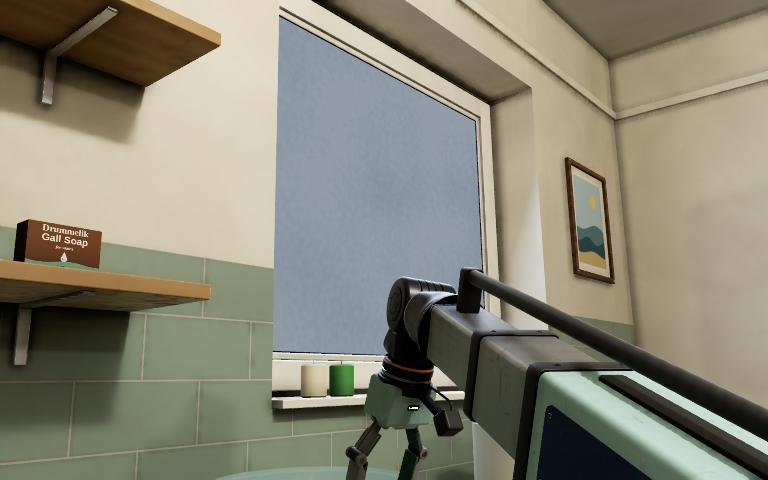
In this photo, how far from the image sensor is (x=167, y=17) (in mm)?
857

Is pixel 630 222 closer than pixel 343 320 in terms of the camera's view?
No

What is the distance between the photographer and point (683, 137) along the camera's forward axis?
8.428 ft

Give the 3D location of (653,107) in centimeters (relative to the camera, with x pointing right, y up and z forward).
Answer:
(109.8, 54.0, 265.1)

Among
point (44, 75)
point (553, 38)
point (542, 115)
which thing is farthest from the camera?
point (553, 38)

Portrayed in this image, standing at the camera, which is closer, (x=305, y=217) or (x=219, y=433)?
(x=219, y=433)

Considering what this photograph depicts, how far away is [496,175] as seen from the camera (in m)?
2.22

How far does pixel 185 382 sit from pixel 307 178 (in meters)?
0.64

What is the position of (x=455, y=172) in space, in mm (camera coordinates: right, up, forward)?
(223, 211, 2033)

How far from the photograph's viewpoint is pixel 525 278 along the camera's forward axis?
2086mm

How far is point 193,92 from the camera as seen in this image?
3.670 feet

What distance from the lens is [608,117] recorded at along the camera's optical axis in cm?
272.4

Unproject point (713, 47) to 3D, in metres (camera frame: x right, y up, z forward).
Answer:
(1.291, 0.754, 2.548)

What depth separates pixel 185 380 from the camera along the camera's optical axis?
1023mm

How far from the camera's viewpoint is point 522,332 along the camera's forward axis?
0.57 meters

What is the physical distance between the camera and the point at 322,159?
1575 millimetres

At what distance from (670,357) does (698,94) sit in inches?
40.46

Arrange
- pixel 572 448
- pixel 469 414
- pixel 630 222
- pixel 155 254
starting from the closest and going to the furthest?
pixel 572 448
pixel 469 414
pixel 155 254
pixel 630 222

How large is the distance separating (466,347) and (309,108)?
42.66 inches

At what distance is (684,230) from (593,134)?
508 mm

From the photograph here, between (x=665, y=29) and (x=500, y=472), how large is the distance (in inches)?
81.72

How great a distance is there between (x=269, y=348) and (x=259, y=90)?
485 mm

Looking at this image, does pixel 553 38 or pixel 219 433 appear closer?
pixel 219 433
